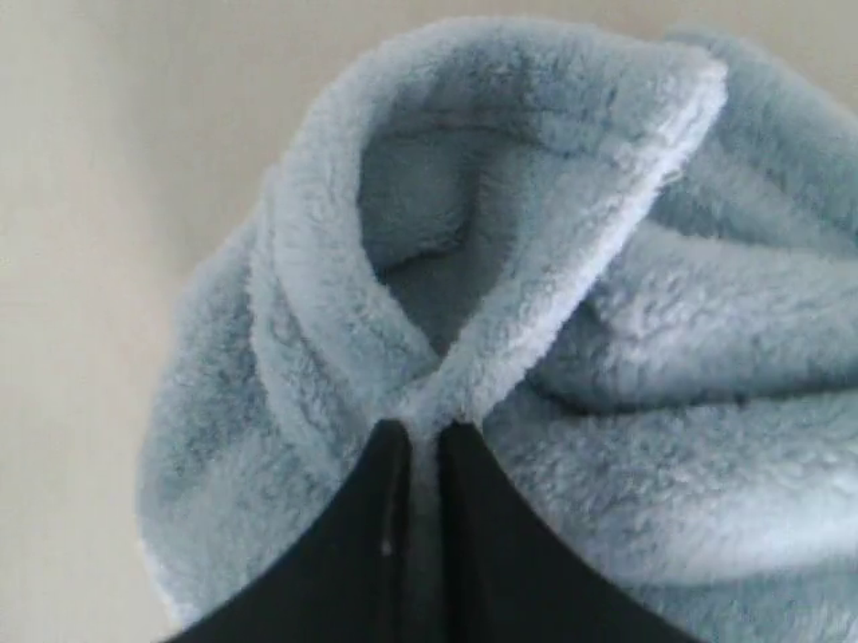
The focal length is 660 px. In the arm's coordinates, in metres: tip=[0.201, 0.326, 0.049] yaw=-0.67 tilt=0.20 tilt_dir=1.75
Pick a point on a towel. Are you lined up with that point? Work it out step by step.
Towel: at (680, 320)
Where the gripper would land: (454, 368)
Offset right in the image ≈ 0.046 m
Offset up in the image ≈ 0.026 m
Image right, in the arm's axes = (cos(yaw), sin(yaw)) = (cos(-0.67), sin(-0.67)) = (0.784, -0.621)
Image up, in the arm's axes = (-sin(yaw), cos(yaw)) = (0.621, 0.784)
Move = offset right × image right + offset up × image up = 0.046 × (0.784, -0.621) + 0.026 × (0.621, 0.784) = (0.052, -0.008) m
Goal = tip + move = (0.201, 0.326) + (0.052, -0.008) = (0.253, 0.318) m
Distance to move = √(0.052² + (-0.008)²) = 0.053 m
Lined up (within 0.02 m)? 0.053 ≥ 0.02, so no
